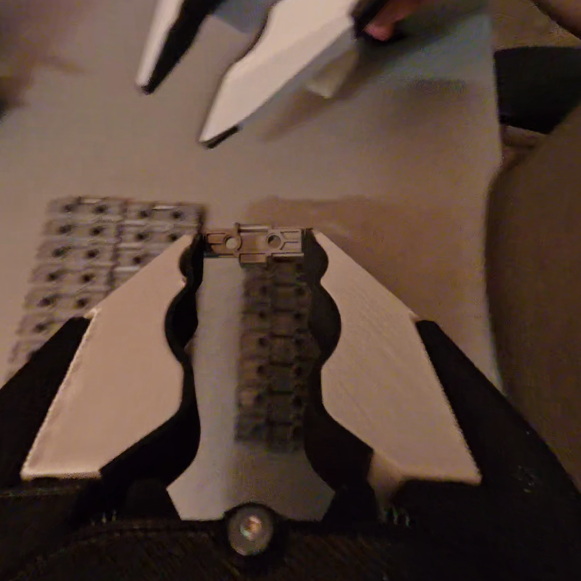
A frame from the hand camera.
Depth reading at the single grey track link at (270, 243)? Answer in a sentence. The estimated depth of the single grey track link at (270, 243) from the camera is 151 mm.
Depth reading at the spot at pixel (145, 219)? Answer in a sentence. The estimated depth of the spot at pixel (145, 219) from the camera is 191 mm.
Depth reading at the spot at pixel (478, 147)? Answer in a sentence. The estimated depth of the spot at pixel (478, 147) from the camera is 227 mm.
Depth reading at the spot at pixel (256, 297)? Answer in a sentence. The estimated depth of the spot at pixel (256, 297) from the camera is 186 mm.
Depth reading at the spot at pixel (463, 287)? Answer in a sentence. The estimated depth of the spot at pixel (463, 287) from the camera is 201 mm.
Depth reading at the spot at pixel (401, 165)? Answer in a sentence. The estimated depth of the spot at pixel (401, 165) from the camera is 220 mm.
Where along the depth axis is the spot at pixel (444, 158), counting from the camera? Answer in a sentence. The range from the camera to the spot at pixel (444, 158) is 224 mm.
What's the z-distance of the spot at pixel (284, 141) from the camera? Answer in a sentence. The spot at pixel (284, 141) is at a depth of 220 mm.
